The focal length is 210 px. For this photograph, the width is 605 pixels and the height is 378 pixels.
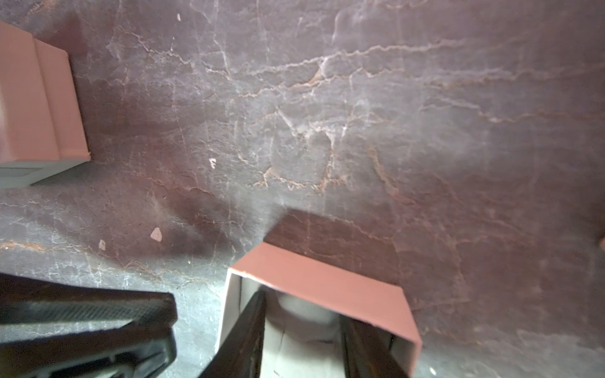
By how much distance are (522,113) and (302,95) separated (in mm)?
92

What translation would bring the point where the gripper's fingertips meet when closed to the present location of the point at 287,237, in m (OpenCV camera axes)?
(-0.007, -0.025, 0.017)

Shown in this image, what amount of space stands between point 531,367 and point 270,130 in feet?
0.495

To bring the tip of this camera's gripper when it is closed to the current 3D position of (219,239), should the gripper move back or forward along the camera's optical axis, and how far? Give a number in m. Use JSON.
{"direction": "forward", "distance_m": 0.028}

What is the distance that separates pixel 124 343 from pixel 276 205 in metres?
0.074

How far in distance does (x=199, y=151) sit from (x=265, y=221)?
0.177 ft

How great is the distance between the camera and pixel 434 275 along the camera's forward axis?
0.096 m

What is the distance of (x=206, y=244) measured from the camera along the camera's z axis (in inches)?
4.93

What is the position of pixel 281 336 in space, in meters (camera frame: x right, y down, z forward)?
(-0.008, 0.067, 0.100)

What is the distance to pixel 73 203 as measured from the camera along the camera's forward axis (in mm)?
151

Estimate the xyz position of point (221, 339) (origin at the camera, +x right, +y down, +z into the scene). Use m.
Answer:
(-0.032, 0.061, 0.089)

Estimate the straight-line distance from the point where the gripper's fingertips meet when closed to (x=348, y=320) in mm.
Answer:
24

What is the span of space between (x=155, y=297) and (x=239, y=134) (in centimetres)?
8.0

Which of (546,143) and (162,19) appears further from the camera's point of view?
(162,19)

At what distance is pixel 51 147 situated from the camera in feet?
0.406

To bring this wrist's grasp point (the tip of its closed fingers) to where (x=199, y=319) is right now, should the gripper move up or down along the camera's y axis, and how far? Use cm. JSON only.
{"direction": "down", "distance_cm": 2.6}

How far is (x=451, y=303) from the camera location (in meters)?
0.095

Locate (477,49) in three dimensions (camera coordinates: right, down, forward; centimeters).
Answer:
(7.4, -5.2, 8.7)

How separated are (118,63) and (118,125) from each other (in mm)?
36

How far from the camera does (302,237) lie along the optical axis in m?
0.110

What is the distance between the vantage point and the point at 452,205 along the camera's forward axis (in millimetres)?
93

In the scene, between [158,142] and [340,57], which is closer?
[340,57]

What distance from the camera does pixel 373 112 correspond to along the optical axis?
0.099 meters

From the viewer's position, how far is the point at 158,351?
0.256 feet

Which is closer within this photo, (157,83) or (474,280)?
(474,280)
